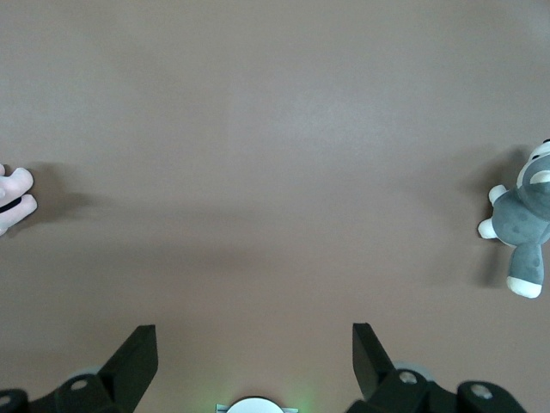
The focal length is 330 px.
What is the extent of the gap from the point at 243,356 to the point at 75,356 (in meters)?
0.368

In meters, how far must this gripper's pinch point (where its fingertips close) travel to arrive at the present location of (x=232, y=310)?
0.573

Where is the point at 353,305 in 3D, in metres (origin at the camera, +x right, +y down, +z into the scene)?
(0.163, 0.207, 0.708)

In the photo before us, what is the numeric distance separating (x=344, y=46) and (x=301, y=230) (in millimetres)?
365

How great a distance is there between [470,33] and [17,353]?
1.140 meters

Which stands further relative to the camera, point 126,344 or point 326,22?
point 326,22

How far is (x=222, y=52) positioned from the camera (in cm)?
63.1

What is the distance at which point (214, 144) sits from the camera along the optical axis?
0.657 meters

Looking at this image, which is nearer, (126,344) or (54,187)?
(126,344)

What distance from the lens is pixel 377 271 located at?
0.697 meters

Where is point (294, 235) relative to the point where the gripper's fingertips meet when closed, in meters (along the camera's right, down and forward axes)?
(0.046, -0.003, 0.521)

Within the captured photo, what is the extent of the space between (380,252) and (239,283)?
301mm

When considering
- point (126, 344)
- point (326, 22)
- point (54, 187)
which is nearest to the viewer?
point (126, 344)

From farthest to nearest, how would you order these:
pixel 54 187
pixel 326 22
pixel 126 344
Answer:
1. pixel 54 187
2. pixel 326 22
3. pixel 126 344

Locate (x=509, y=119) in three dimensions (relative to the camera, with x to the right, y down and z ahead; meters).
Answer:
(0.459, -0.175, 0.652)

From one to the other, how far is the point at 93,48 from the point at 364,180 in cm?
58.3

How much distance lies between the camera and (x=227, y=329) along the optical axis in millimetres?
714

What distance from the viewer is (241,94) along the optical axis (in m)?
0.643

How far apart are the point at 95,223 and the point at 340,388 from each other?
63.6 centimetres

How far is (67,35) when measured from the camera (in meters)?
0.623

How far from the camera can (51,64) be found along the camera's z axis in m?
0.630

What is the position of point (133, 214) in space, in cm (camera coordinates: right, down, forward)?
(-29.2, 1.4, 67.5)

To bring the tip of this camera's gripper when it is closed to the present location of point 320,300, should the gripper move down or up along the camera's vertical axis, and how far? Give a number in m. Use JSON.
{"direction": "down", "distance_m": 0.137}

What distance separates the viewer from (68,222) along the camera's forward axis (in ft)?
2.216

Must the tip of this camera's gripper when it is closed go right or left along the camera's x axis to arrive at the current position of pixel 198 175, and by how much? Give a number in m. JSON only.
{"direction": "left", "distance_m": 0.145}

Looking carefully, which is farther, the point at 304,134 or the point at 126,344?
the point at 304,134

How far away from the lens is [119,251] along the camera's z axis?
27.01 inches
